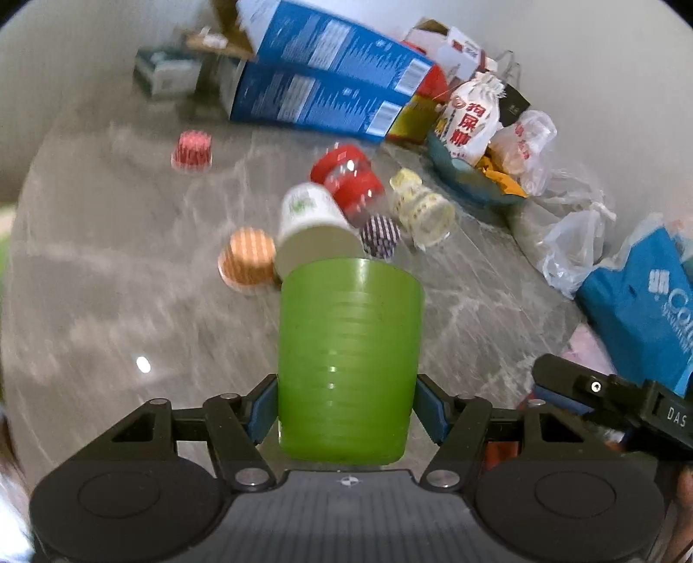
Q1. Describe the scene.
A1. A gripper holds a green cup over a grey marble-patterned surface. Several small patterned liners, a white cup and a red-lidded jar sit beyond it. Blue boxes, plastic bags and other items are piled toward the back and right.

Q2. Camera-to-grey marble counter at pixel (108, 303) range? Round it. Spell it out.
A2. Nineteen centimetres.

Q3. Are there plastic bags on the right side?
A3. Yes, there are.

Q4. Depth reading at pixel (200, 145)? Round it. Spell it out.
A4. Thirty centimetres.

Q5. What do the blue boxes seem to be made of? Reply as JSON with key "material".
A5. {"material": "cardboard"}

